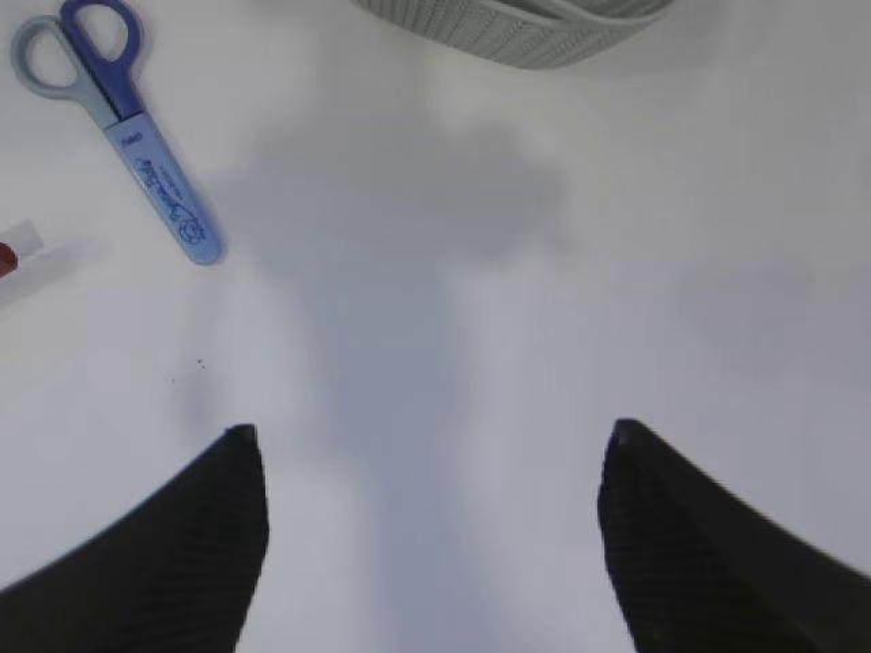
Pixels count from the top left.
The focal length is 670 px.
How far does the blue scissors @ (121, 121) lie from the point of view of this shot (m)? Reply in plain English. Around 0.284 meters.
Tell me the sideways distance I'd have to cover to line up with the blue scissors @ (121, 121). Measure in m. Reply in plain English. Close to 0.127 meters to the left.
